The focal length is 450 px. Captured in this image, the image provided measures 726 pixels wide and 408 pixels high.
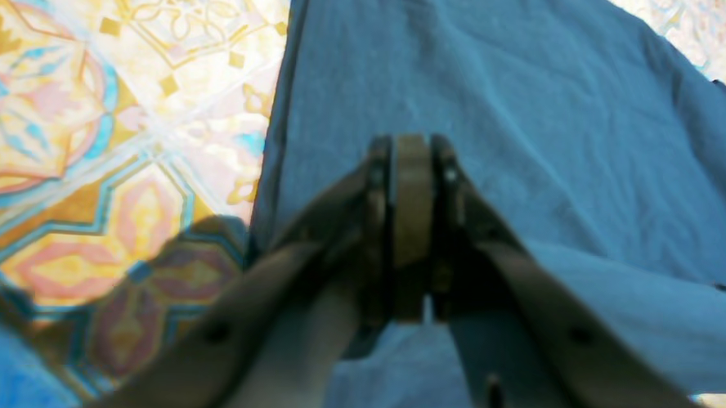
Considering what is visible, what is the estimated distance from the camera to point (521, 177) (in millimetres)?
302

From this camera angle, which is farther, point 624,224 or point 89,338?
point 624,224

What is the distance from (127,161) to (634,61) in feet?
1.363

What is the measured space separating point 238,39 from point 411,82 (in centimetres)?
10.2

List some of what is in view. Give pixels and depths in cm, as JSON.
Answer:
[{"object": "cloth", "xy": [532, 99], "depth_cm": 31.9}]

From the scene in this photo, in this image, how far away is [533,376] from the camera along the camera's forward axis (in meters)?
0.063

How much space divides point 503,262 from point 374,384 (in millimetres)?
168

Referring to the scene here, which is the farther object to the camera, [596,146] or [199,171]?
[596,146]

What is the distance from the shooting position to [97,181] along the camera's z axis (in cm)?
19.8

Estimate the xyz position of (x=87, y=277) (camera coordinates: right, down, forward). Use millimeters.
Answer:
(-111, 30, 193)

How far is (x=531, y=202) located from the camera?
0.303m

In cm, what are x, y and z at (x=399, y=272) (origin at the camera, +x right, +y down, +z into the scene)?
(0.8, 1.5, 9.9)

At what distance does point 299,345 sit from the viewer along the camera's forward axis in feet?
0.259

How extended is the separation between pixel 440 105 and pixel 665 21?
1.110 feet

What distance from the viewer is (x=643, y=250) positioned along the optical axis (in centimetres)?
35.4

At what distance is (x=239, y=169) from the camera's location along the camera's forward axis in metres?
0.223

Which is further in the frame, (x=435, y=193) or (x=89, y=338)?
(x=89, y=338)

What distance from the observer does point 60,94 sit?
0.197 m
